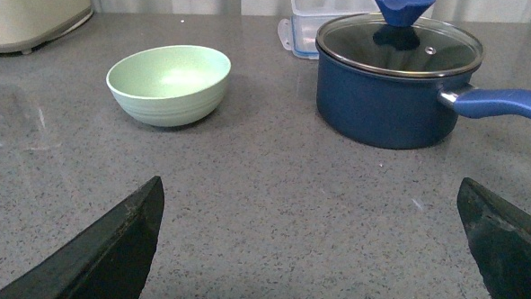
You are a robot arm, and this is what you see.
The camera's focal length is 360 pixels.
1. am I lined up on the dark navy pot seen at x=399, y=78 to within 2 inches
no
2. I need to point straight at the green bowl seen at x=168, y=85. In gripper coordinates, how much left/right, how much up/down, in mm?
left: 141 millimetres and down: 131 millimetres
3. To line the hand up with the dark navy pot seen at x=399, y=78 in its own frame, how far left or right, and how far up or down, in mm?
right: 97 millimetres and down: 62 millimetres
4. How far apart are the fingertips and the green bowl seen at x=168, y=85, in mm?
approximately 375 millimetres
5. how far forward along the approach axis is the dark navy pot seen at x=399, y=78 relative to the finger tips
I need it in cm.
approximately 19.9 centimetres
